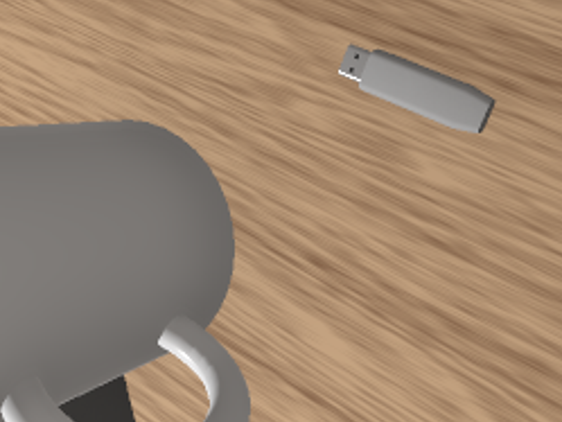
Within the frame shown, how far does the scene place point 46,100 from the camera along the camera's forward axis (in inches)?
10.80

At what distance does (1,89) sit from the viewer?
0.282m

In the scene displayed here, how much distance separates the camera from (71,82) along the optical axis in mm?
269

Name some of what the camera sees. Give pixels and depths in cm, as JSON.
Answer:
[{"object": "plug", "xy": [418, 89], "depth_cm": 21.6}, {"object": "mug", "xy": [28, 285], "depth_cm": 17.3}]

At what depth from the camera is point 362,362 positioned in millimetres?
239

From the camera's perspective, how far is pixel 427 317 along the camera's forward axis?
0.229 m

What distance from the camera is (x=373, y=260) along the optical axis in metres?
0.234

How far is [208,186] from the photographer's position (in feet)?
0.804
